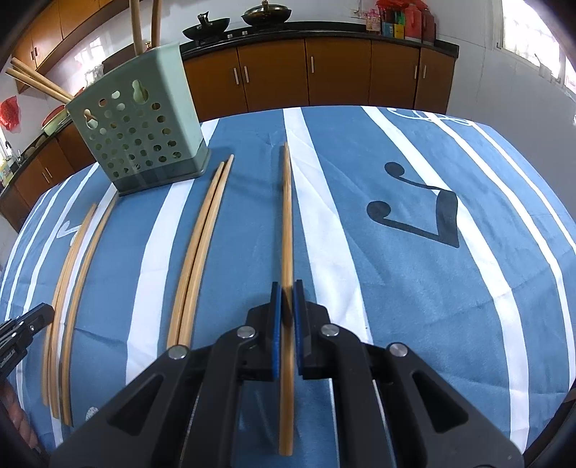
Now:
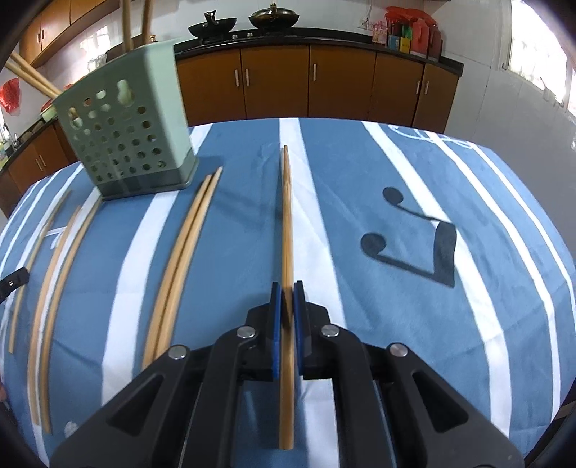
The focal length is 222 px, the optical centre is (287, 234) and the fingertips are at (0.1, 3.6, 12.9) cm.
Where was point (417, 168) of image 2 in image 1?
[416, 144]
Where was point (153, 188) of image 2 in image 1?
[169, 179]
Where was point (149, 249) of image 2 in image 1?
[170, 232]
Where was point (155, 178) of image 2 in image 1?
[171, 169]
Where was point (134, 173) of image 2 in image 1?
[151, 166]
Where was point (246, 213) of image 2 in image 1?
[260, 192]
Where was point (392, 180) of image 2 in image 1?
[393, 156]
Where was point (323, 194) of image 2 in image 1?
[328, 171]
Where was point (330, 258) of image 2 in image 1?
[340, 223]
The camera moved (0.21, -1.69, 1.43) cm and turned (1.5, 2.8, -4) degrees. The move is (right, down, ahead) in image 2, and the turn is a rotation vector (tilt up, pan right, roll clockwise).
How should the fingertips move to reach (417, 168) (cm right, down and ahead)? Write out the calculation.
In image 1: (416, 144)
Lens distortion: too large to triangulate
Depth by eye ≈ 22.6 cm
Right of the camera ≈ 15.8 cm
Down from the camera ≈ -8.0 cm
From the fingertips = (right, down, depth) − fingertips = (15.8, -8.0, 22.6) − (0.1, 3.6, 12.9) = (15.7, -11.6, 9.7) cm
Between the fingers? no
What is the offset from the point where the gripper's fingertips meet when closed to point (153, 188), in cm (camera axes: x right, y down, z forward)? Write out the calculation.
In image 1: (169, 179)
Lens distortion: too large to triangulate
Depth by eye ≈ 19.2 cm
Right of the camera ≈ -13.6 cm
Down from the camera ≈ -4.7 cm
From the fingertips = (right, down, depth) − fingertips = (-13.6, -4.7, 19.2) − (0.1, 3.6, 12.9) = (-13.7, -8.3, 6.3) cm
Between the fingers? no
